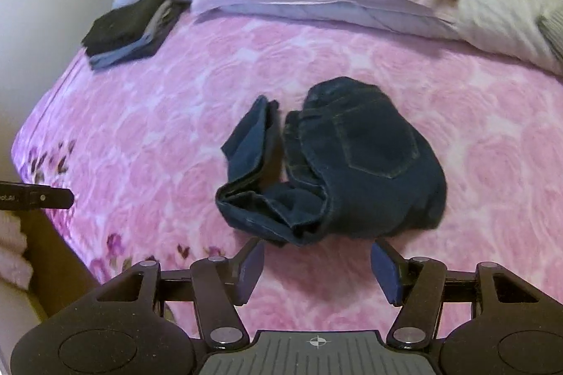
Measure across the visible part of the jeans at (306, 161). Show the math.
Physical span ≈ 33.3 cm
Endpoints: (228, 169), (432, 150)
Apparent span = sqrt((432 - 228)^2 + (169 - 150)^2) = 205 px
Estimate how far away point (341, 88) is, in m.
0.553
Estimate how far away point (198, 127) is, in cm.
64.1
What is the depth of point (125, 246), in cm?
50.9
